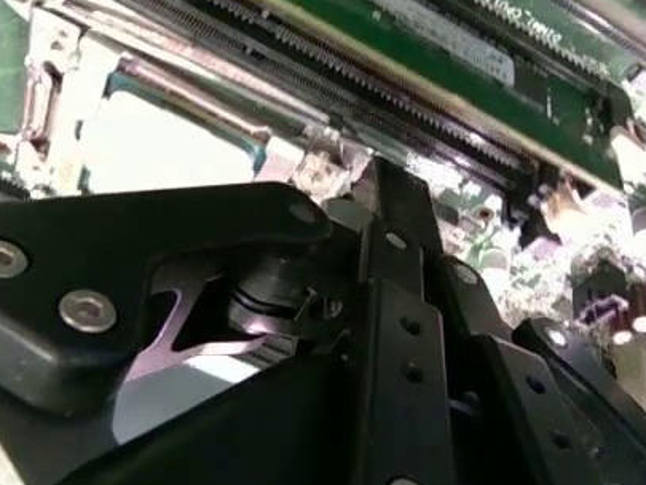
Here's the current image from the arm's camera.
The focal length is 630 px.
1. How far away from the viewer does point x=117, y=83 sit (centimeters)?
About 15.5 centimeters
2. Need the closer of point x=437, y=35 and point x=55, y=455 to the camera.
Point x=55, y=455
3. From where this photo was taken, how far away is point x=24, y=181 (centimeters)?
About 19.4 centimeters
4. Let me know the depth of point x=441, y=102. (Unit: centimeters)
About 14.1 centimeters
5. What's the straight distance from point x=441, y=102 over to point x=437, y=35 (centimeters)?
About 2.8 centimeters
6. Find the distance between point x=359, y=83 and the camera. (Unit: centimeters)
About 14.4 centimeters
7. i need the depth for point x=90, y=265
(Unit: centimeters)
About 8.1 centimeters
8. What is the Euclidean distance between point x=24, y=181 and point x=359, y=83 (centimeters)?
About 11.2 centimeters
